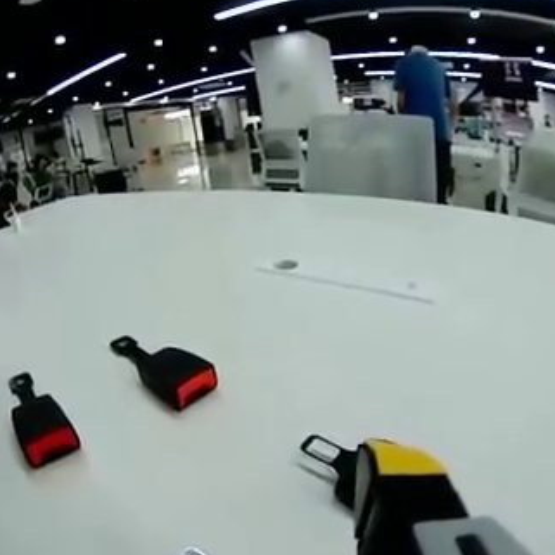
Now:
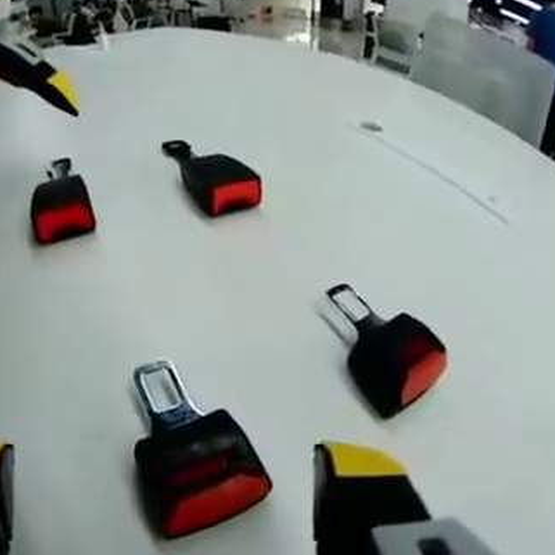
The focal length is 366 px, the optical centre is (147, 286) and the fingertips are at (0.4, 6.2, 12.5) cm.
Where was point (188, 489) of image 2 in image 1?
out of view
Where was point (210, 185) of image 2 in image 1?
[171, 385]
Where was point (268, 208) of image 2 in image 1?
[224, 385]
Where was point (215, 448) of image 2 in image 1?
out of view
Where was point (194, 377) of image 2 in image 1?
[219, 552]
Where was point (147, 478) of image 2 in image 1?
out of view
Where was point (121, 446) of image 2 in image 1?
out of view
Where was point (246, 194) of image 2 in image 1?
[204, 382]
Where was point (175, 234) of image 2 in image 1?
[150, 432]
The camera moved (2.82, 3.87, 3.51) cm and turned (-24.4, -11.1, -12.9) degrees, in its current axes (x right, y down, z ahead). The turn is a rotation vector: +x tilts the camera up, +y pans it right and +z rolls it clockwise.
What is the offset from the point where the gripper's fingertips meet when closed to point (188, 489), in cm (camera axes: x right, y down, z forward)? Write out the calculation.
Same point in image 1: out of view, so can't triangulate
Depth by eye ~ 12.1 cm
Right of the camera ~ 1.6 cm
Down from the camera ~ 7.6 cm
Offset = (right, down, depth) - fingertips = (1.6, 7.6, 12.1) - (0.4, 6.2, 12.5) = (1.2, 1.4, -0.4) cm
Between the fingers? maybe
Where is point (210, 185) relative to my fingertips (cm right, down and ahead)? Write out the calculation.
Same point in image 1: (171, 385)
Lens distortion: too large to triangulate
Depth by eye ~ 27.1 cm
Right of the camera ~ 4.8 cm
Down from the camera ~ -7.8 cm
Offset = (right, down, depth) - fingertips = (4.8, -7.8, 27.1) - (0.4, 6.2, 12.5) = (4.4, -14.0, 14.6) cm
Between the fingers? no
